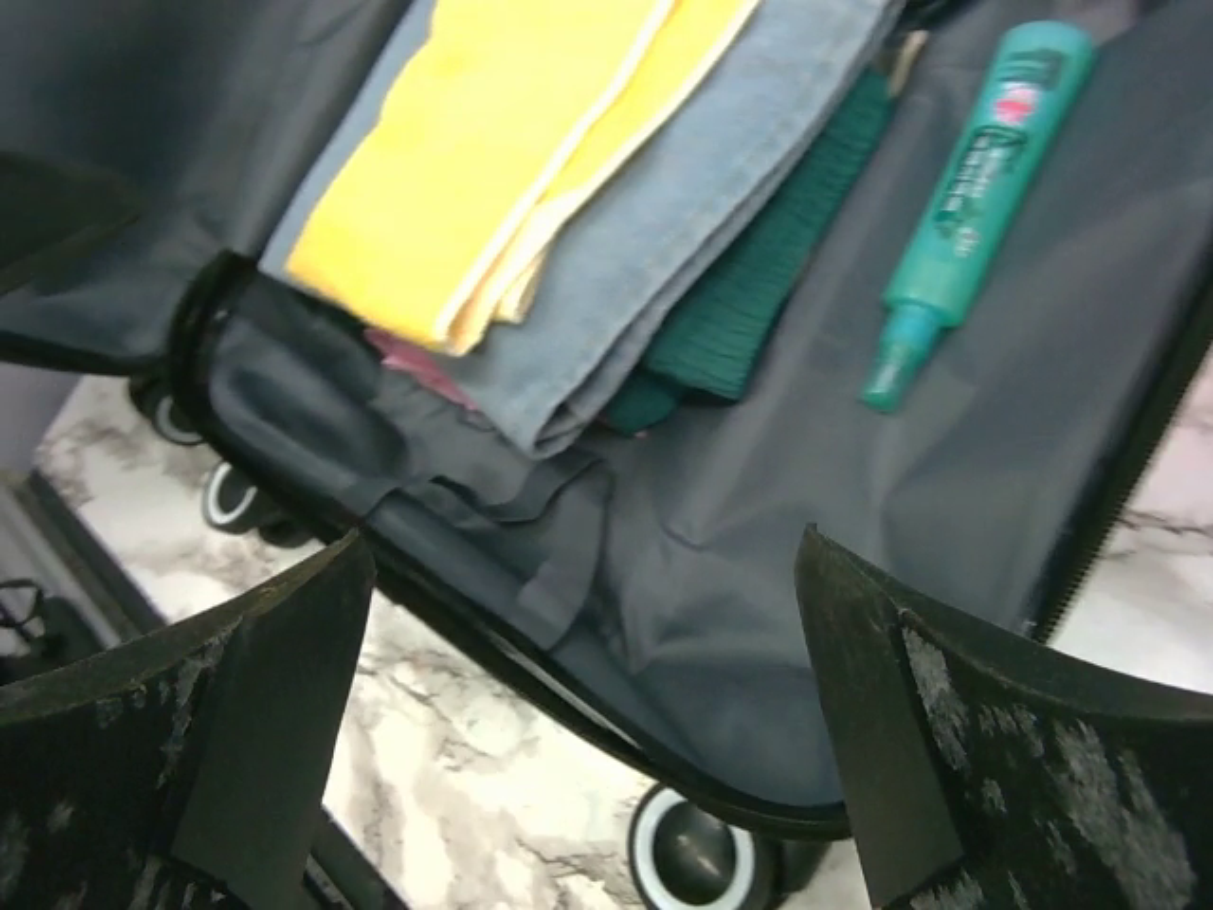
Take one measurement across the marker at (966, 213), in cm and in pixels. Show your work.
Actual size ~ 3.3 cm
Edge pixels: (933, 197), (1004, 232)
Size in the image = sqrt((1004 - 933)**2 + (232 - 197)**2) = 79 px
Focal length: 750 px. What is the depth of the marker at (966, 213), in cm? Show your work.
Distance = focal length * actual size / size in the image = 750 * 3.3 / 79 = 31.3 cm
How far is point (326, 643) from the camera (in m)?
0.13
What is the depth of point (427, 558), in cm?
29.1
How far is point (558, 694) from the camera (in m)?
0.23
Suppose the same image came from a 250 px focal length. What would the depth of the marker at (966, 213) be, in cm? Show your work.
Distance = focal length * actual size / size in the image = 250 * 3.3 / 79 = 10.4 cm
